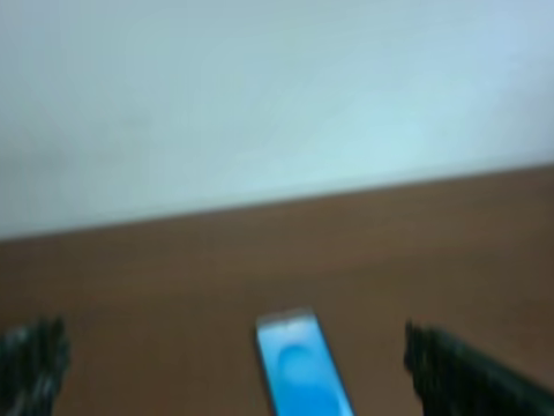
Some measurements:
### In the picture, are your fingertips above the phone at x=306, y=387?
yes

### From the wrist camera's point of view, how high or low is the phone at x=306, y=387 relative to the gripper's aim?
down 26.7 cm

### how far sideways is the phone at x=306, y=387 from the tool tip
right 6.5 cm

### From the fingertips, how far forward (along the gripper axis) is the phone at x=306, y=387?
19.7 cm

